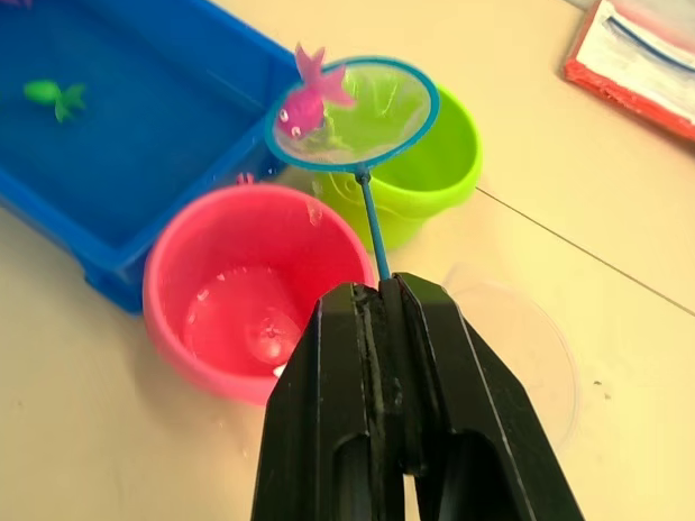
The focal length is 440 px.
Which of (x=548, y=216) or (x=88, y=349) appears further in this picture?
(x=548, y=216)

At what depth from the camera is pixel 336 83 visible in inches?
8.13

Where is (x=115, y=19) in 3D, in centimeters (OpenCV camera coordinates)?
(-19.3, -20.0, 36.3)

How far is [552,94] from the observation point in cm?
49.3

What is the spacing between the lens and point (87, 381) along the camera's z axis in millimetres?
254

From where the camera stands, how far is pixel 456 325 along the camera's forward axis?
69 millimetres

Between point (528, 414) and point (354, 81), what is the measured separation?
0.182m

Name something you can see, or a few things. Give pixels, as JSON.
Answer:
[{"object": "net", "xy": [353, 110]}]

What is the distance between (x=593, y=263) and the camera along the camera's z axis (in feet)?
1.303

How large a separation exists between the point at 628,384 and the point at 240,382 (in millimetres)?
312

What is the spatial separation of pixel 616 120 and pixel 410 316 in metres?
0.550

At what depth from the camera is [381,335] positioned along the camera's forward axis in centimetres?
7.4

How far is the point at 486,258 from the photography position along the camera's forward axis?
0.366m

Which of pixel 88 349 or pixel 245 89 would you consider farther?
pixel 245 89

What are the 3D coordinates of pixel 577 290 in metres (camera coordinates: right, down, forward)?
(0.199, 0.026, 0.378)

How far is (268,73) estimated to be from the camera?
0.327m

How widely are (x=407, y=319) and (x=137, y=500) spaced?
236 mm

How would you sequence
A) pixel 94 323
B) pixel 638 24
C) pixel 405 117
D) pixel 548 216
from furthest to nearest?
pixel 638 24 > pixel 548 216 > pixel 94 323 > pixel 405 117
